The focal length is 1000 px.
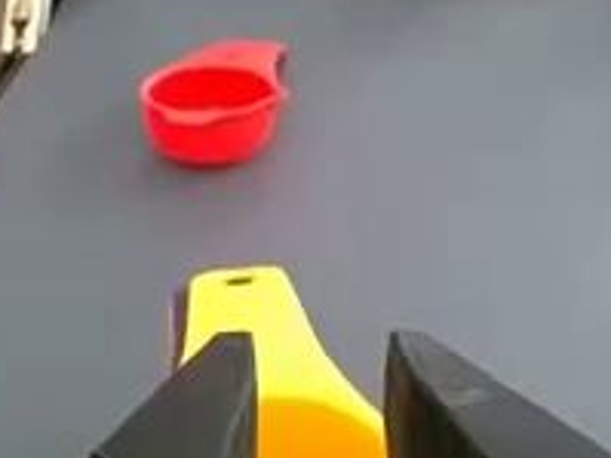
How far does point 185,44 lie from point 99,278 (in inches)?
7.68

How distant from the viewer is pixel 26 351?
0.36m

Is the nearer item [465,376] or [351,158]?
[465,376]

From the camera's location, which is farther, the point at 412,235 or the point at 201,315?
the point at 412,235

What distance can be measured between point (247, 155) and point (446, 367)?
1.168ft

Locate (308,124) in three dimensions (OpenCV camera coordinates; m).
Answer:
(0.001, -0.049, 0.479)

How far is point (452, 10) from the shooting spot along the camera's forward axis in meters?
0.58

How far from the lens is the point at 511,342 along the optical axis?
362 millimetres

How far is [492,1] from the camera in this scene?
58.8cm

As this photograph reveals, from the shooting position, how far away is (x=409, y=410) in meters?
0.10

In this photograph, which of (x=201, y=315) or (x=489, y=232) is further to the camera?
(x=489, y=232)

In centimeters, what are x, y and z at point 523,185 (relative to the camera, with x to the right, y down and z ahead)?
(9.2, -1.8, 43.8)

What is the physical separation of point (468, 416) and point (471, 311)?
29.2 cm

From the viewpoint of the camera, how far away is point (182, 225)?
416 mm

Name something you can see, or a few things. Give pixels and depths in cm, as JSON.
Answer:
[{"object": "red cup", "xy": [213, 106], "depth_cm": 46.7}]

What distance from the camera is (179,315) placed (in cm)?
30.6

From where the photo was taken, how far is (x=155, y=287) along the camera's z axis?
0.39m

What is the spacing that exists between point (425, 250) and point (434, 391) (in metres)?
0.31
